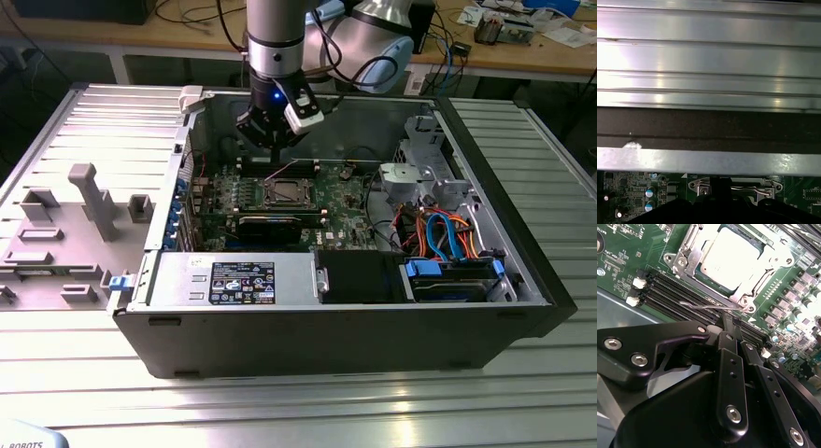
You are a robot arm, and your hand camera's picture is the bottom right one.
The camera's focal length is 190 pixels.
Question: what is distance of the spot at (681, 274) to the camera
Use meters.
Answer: About 0.174 meters.

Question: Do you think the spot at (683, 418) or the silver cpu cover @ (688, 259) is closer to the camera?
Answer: The spot at (683, 418).

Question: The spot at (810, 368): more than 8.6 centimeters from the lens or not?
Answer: Yep.

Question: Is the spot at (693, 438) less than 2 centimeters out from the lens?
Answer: Nope.

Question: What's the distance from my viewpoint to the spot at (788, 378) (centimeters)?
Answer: About 10.8 centimeters.

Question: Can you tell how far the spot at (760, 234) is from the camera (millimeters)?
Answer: About 153 millimeters.

